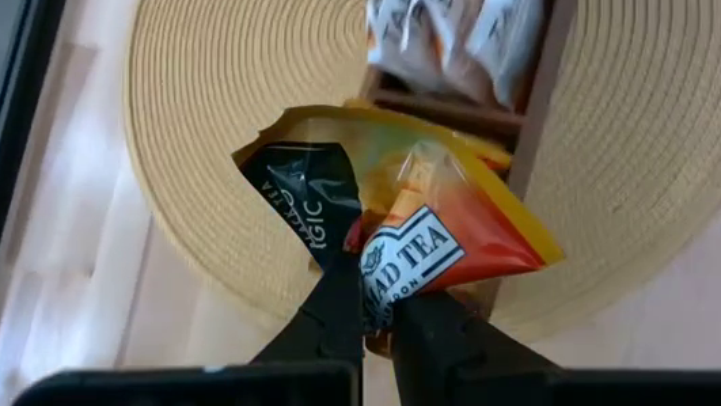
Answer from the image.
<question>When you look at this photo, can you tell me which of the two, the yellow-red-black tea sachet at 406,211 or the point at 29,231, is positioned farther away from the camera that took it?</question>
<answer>The point at 29,231</answer>
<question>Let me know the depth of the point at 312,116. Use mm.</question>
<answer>97 millimetres</answer>
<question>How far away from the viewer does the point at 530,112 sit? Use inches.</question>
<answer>7.3 inches</answer>
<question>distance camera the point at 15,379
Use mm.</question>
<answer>304 millimetres</answer>
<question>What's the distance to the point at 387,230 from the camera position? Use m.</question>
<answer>0.091 metres</answer>
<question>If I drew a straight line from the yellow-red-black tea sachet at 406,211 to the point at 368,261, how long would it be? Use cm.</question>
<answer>1.3 centimetres</answer>
